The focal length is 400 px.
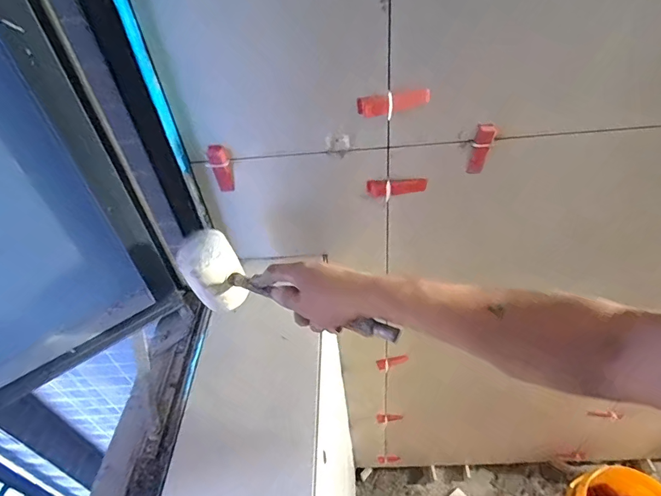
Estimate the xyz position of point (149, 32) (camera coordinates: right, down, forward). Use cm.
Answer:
(-20.7, -24.6, 45.6)

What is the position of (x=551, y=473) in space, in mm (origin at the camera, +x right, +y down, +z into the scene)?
(738, 750, 1332)

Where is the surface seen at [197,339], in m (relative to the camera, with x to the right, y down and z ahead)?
(-0.193, 0.133, 0.580)

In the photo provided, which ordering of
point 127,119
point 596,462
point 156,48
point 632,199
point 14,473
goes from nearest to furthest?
point 156,48 < point 127,119 < point 632,199 < point 14,473 < point 596,462

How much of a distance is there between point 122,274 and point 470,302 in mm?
475

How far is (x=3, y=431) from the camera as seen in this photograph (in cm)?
99.3

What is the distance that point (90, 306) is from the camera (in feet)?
1.87

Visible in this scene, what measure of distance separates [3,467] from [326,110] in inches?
49.12

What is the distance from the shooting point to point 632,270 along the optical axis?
740mm

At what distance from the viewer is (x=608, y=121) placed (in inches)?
20.39

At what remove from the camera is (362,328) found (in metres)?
0.42

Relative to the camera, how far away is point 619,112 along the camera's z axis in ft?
1.64

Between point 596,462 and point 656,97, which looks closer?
point 656,97

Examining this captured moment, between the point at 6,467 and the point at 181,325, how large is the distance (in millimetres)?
890

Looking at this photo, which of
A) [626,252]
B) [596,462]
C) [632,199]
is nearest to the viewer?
[632,199]

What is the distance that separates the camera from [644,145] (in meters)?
0.56

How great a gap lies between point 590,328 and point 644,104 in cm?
33.0

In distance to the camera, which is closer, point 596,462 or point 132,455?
point 132,455

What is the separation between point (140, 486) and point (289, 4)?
0.56 meters

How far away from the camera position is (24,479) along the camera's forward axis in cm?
111.2

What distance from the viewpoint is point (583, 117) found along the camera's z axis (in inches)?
20.15

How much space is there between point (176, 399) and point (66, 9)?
0.47 meters

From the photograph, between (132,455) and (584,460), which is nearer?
(132,455)
